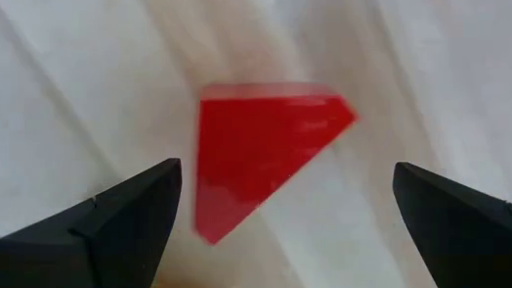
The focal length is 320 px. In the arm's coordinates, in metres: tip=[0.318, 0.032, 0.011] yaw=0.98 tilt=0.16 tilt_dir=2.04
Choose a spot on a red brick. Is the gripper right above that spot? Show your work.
Red brick: pixel (259, 151)
Going straight down, the gripper lands at: (289, 172)
Offset right in the picture ≈ -0.011 m
Offset up in the picture ≈ 0.009 m
Picture right, in the arm's axes = (cos(yaw), sin(yaw)) = (cos(0.98), sin(0.98)) = (0.557, 0.830)
Picture up, in the arm's axes = (-sin(yaw), cos(yaw)) = (-0.830, 0.557)
Move = offset right · picture right + offset up · picture up = -0.011 · (0.557, 0.830) + 0.009 · (-0.830, 0.557) = (-0.014, -0.004) m
Target = tip + move = (0.318, 0.032) + (-0.014, -0.004) = (0.304, 0.028) m
Length of the move = √((-0.014)² + (-0.004)²) = 0.015 m
Lined up (within 0.02 m)? 0.015 < 0.02, so yes
